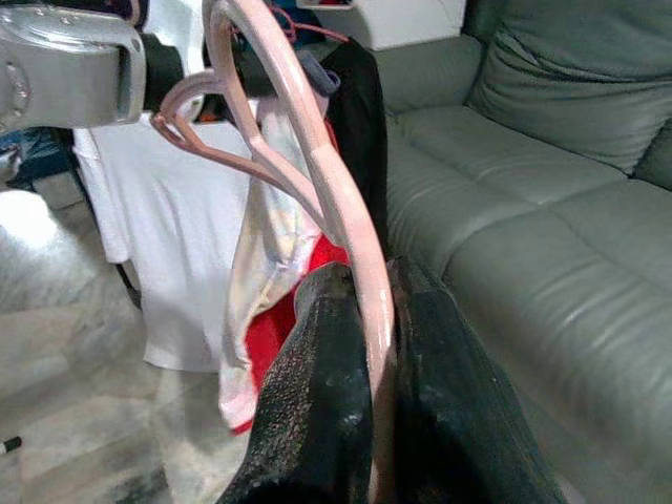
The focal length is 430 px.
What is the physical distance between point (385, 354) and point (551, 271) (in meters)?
0.665

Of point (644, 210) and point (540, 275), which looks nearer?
point (540, 275)

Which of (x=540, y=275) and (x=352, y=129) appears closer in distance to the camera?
(x=540, y=275)

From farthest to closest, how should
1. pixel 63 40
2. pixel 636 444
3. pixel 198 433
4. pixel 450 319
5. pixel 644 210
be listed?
pixel 198 433 > pixel 644 210 > pixel 636 444 > pixel 63 40 > pixel 450 319

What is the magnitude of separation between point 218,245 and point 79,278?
0.845 meters

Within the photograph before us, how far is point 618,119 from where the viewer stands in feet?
2.984

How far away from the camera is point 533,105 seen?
101.2 centimetres

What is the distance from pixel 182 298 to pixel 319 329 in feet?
3.067

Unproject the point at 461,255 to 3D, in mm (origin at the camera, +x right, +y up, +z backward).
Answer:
(219, -12, -747)

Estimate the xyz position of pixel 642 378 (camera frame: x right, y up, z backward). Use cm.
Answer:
(37.1, -15.8, -51.4)

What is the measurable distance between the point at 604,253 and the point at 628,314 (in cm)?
15.5

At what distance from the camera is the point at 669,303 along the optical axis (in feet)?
1.942

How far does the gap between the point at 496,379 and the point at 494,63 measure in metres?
1.227

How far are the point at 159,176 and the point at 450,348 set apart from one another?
0.824m

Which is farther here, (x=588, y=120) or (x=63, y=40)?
(x=588, y=120)

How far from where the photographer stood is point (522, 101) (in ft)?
3.379

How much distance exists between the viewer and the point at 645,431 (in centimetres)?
50.3

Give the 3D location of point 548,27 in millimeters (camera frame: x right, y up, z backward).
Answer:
(491, 516, -978)

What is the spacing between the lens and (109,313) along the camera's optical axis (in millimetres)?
1260

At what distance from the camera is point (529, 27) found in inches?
39.99

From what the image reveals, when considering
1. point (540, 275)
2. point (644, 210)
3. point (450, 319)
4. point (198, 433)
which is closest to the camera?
point (450, 319)

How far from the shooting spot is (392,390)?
0.218ft

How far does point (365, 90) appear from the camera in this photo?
31.68 inches
